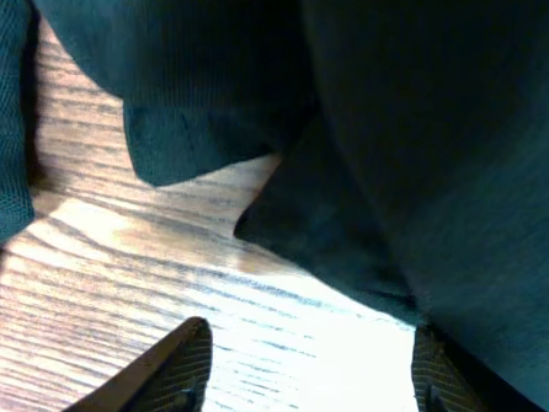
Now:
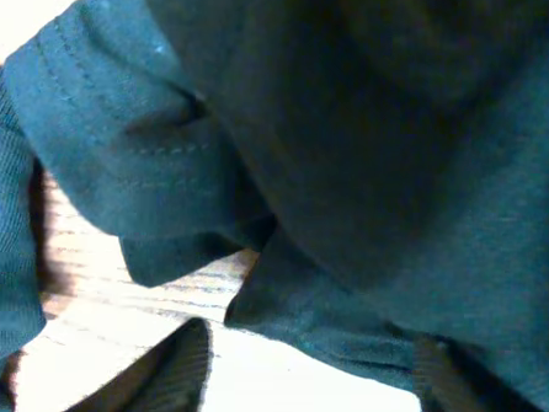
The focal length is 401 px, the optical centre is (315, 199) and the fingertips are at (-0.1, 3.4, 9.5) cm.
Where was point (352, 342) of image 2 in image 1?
[371, 269]
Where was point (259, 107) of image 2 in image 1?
out of view
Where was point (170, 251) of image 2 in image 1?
[182, 145]
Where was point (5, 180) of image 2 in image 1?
out of view
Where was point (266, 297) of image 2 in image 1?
[284, 209]
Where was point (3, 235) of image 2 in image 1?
out of view
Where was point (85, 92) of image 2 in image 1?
out of view
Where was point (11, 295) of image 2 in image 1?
out of view
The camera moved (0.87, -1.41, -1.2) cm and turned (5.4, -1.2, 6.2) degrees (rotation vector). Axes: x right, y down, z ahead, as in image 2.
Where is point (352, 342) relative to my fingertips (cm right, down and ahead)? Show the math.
Same point in image 1: (371, 269)
Lens distortion: small
Without the rotation = (371, 269) rotated by (-5.4, 1.2, -6.2) degrees = (390, 302)
Parallax in y = 302 - 342 = -40 px
Pixels from centre = 302 - 199 = 103 px
Depth = (focal length * move down - pixels from centre * move ahead) / parallax = (401 * (-1.41) - 103 * (-1.2)) / (-40) = (-565.41 - (-123.6)) / (-40) = -441.81 / (-40) = 11.0 cm
Right of the camera = (x - centre x) * depth / focal length = (352 - 315) * 11.0 / 401 = 1.0 cm
Down from the camera = (y - centre y) * depth / focal length = (342 - 199) * 11.0 / 401 = 3.9 cm
Offset = (right, down, depth) - fingertips = (1.0, 3.9, 11.0) - (-0.1, 3.4, 9.5) = (1.1, 0.5, 1.5) cm
Between the fingers? maybe
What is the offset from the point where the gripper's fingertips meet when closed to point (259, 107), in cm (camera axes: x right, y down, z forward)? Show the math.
Same point in image 1: out of view, so can't triangulate
Estimated depth: about 7.8 cm
Right of the camera = (x - centre x) * depth / focal length = (259 - 315) * 7.8 / 401 = -1.1 cm
Down from the camera = (y - centre y) * depth / focal length = (107 - 199) * 7.8 / 401 = -1.8 cm
Offset = (right, down, depth) - fingertips = (-1.1, -1.8, 7.8) - (-0.1, 3.4, 9.5) = (-1.0, -5.2, -1.7) cm
Between the fingers? no
